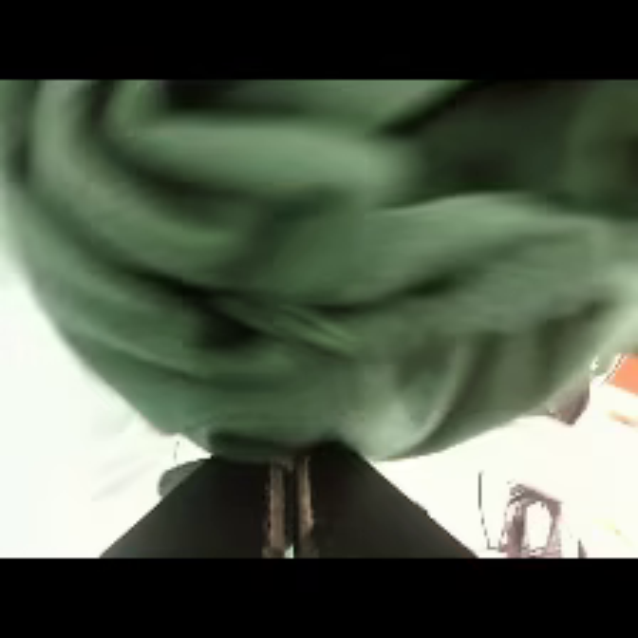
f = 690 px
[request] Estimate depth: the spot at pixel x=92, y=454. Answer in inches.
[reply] About 7.9 inches
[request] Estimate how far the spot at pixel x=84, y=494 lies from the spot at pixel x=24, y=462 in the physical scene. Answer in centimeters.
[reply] About 2.8 centimeters
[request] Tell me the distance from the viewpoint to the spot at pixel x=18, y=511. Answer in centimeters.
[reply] About 18.7 centimeters
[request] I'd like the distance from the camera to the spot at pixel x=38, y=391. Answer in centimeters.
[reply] About 17.4 centimeters
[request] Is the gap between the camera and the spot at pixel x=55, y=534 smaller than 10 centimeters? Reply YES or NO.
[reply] NO
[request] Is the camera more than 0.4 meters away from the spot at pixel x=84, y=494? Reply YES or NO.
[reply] NO
